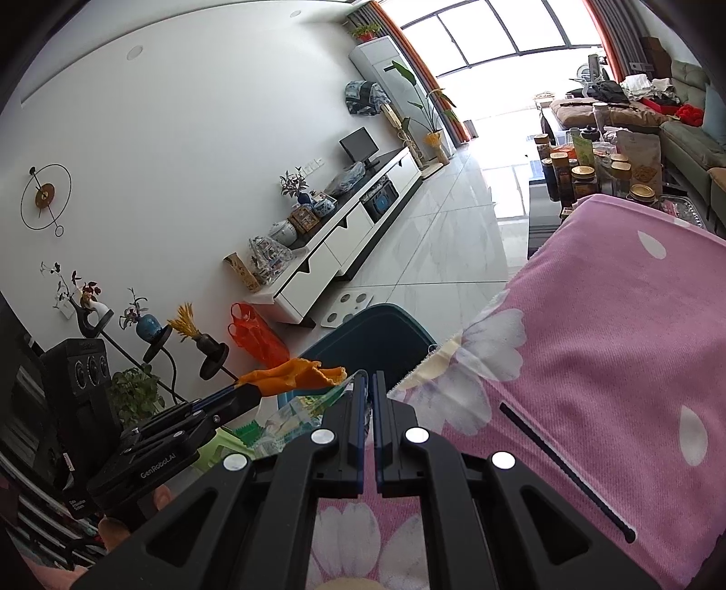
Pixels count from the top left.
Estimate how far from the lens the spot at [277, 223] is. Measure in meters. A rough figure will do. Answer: Approximately 1.77 m.
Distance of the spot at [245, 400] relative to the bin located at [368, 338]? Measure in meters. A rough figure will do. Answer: Approximately 0.22 m.
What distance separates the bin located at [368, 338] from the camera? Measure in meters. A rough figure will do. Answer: Approximately 0.40 m.
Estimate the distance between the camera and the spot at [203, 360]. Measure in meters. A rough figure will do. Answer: Approximately 1.41 m.
